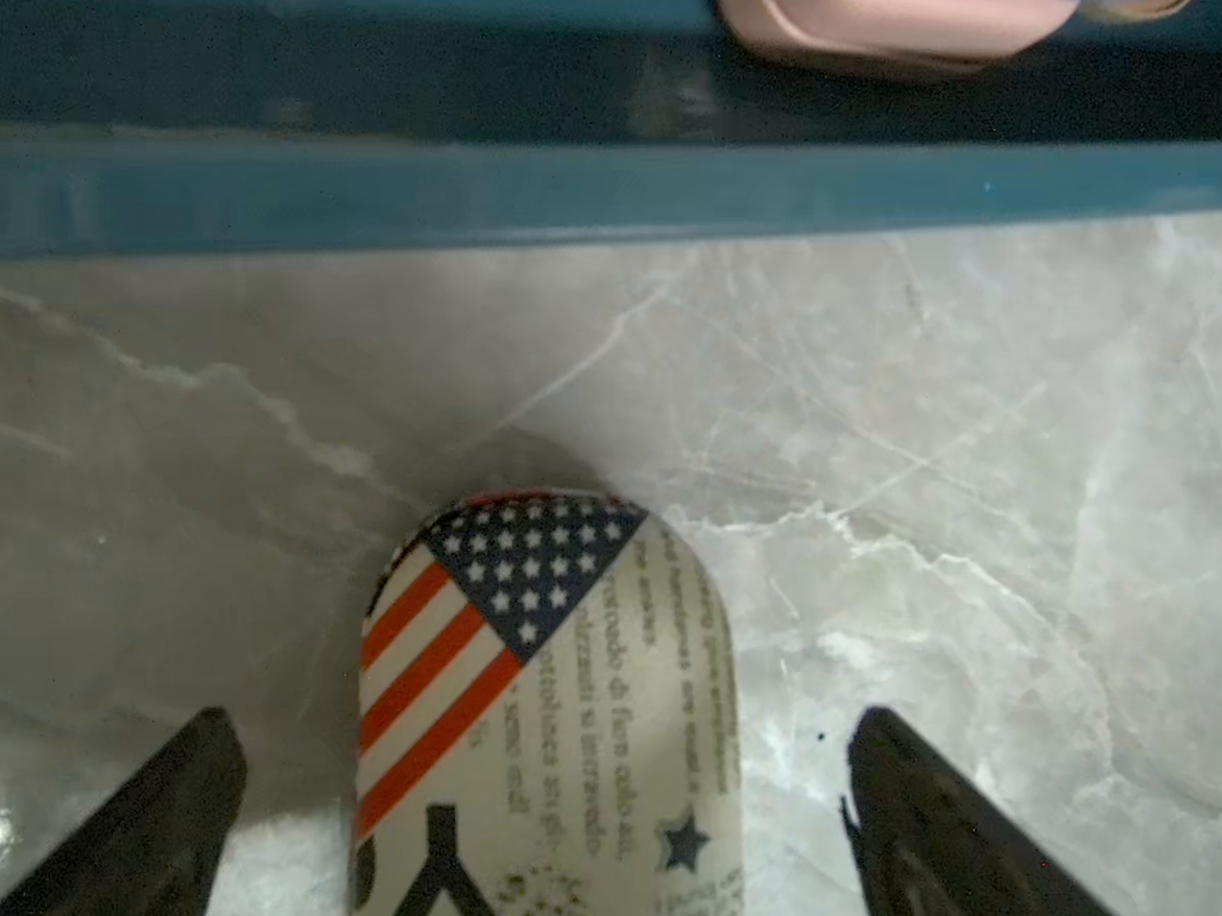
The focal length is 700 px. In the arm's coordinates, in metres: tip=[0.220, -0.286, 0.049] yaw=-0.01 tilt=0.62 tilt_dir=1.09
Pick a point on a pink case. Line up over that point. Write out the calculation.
Pink case: pixel (884, 0)
Spot straight below the gripper: (532, 737)
Gap right in the picture ≈ 0.062 m
Gap up in the picture ≈ 0.110 m
Picture right, in the arm's axes = (cos(yaw), sin(yaw)) = (cos(-0.01), sin(-0.01)) = (1.000, -0.010)
Picture up, in the arm's axes = (-sin(yaw), cos(yaw)) = (0.010, 1.000)
Move = gap right × picture right + gap up × picture up = 0.062 × (1.000, -0.010) + 0.110 × (0.010, 1.000) = (0.063, 0.109) m
Target = tip + move = (0.220, -0.286) + (0.063, 0.109) = (0.283, -0.177) m
Distance to move = √(0.063² + 0.109²) = 0.126 m
Lined up before moving (within 0.02 m)? 0.126 ≥ 0.02, so no
